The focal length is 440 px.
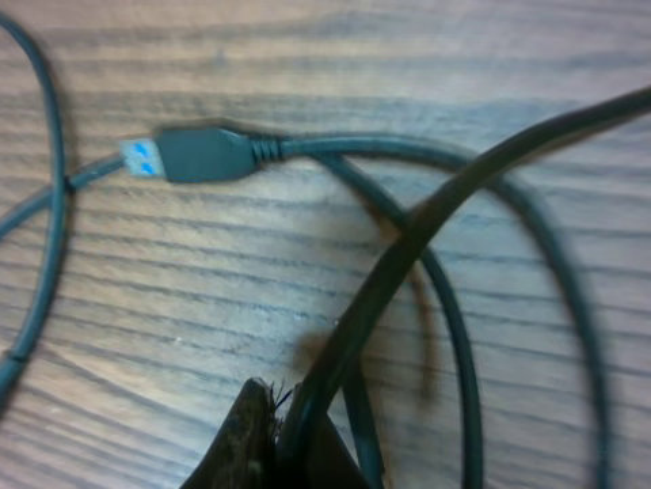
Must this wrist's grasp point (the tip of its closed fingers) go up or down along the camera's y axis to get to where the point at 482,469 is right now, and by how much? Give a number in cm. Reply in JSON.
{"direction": "down", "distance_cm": 2.6}

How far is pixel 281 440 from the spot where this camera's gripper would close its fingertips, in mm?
24

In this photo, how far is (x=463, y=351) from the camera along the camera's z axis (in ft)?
0.402

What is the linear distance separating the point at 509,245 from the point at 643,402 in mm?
51

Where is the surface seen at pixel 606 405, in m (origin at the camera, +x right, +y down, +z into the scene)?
(0.073, 0.042, 0.120)

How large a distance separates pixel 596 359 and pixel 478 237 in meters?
0.043

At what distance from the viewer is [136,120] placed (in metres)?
0.135

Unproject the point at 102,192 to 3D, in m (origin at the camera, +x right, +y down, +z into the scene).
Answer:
(-0.071, -0.017, 0.135)

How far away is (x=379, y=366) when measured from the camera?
125 millimetres

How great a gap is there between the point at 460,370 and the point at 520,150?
2.44 inches

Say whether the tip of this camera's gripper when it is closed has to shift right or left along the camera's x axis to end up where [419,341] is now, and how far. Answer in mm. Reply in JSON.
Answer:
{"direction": "right", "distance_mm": 34}

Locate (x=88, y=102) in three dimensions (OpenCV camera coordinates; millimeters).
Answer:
(-77, -46, 136)

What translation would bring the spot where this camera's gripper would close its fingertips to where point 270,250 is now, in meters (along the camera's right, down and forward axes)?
(-0.008, -0.033, 0.035)

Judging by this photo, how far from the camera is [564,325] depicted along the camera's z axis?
0.121 metres

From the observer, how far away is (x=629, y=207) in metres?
0.121

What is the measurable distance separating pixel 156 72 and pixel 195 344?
0.086 meters

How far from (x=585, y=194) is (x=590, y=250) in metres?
0.015

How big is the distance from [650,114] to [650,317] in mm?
53

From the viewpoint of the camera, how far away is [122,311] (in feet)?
0.434

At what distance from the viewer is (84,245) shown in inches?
5.30

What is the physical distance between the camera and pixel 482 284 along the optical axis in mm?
124

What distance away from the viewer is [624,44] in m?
0.123
